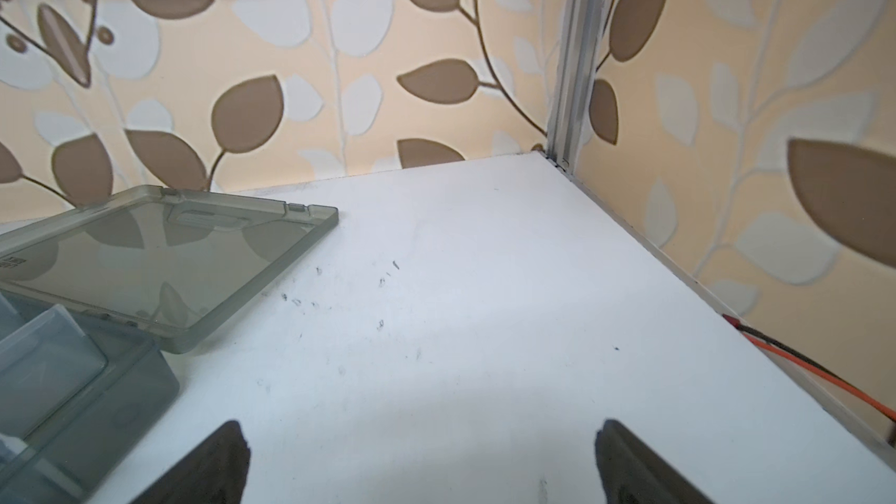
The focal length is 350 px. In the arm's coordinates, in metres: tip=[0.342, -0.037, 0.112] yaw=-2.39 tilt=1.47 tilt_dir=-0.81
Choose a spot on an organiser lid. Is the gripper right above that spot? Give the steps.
Organiser lid: at (159, 259)
Where the gripper would land: below the image
Gap right in the image ≈ -0.257 m
Gap up in the image ≈ 0.228 m
Image right, in the arm's axes = (cos(yaw), sin(yaw)) = (cos(-2.39), sin(-2.39)) = (-0.731, -0.683)
Image up, in the arm's axes = (-sin(yaw), cos(yaw)) = (0.683, -0.731)
Move = gap right × image right + gap up × image up = -0.257 × (-0.731, -0.683) + 0.228 × (0.683, -0.731) = (0.344, 0.009) m
Goal = tip + move = (0.342, -0.037) + (0.344, 0.009) = (0.686, -0.028) m
Distance to move = √(0.344² + 0.009²) = 0.344 m
Lined up (within 0.02 m)? 0.344 ≥ 0.02, so no
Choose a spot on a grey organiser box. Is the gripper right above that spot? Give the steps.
Grey organiser box: at (47, 314)
Where the gripper would land: below the image
Gap right in the image ≈ -0.229 m
Gap up in the image ≈ 0.108 m
Image right, in the arm's axes = (cos(yaw), sin(yaw)) = (cos(-2.39), sin(-2.39)) = (-0.731, -0.683)
Image up, in the arm's axes = (-sin(yaw), cos(yaw)) = (0.683, -0.731)
Move = gap right × image right + gap up × image up = -0.229 × (-0.731, -0.683) + 0.108 × (0.683, -0.731) = (0.241, 0.077) m
Goal = tip + move = (0.342, -0.037) + (0.241, 0.077) = (0.583, 0.040) m
Distance to move = √(0.241² + 0.077²) = 0.253 m
Lined up (within 0.02 m)? 0.253 ≥ 0.02, so no
